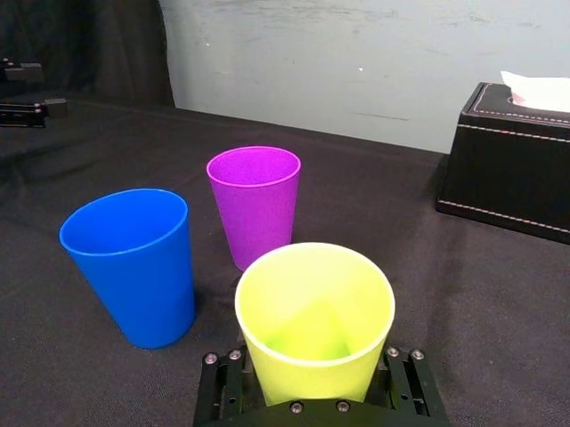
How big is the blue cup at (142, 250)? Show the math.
Real size ~ 9.1 cm
Opposite edges: (105, 197), (192, 321)
Size in pixels = sqrt((192 - 105)**2 + (321 - 197)**2) = 151 px
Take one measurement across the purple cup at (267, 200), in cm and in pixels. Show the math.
Real size ~ 5.4 cm
Opposite edges: (220, 215), (295, 192)
Size in pixels = sqrt((295 - 220)**2 + (215 - 192)**2) = 78 px
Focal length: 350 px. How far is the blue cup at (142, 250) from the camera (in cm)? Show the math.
Depth = focal length * real size / size in pixels = 350 * 9.1 / 151 = 21.1 cm
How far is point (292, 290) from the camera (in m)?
0.16
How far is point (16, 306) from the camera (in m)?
0.24
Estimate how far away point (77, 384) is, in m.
0.19
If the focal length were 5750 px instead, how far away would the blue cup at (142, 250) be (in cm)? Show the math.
Depth = focal length * real size / size in pixels = 5750 * 9.1 / 151 = 346.5 cm
